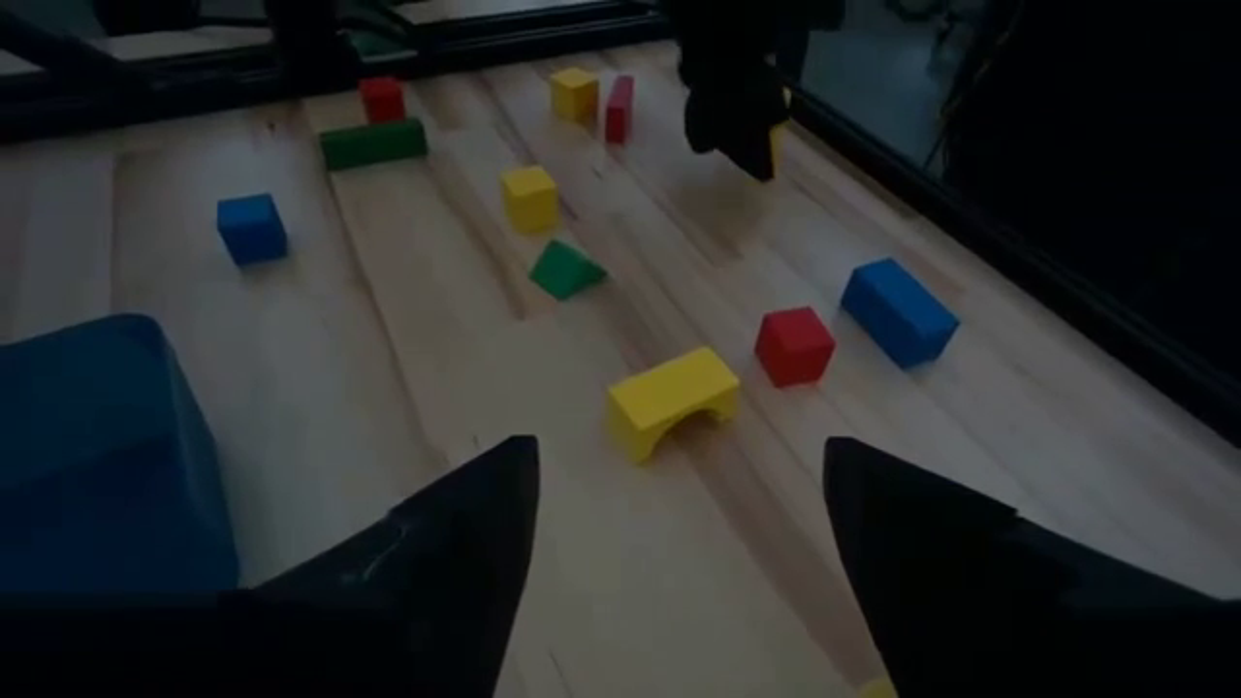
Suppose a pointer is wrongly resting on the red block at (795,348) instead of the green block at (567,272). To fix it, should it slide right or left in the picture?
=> left
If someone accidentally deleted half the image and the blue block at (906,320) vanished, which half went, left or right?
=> right
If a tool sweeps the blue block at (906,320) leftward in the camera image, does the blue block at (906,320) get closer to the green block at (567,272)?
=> yes
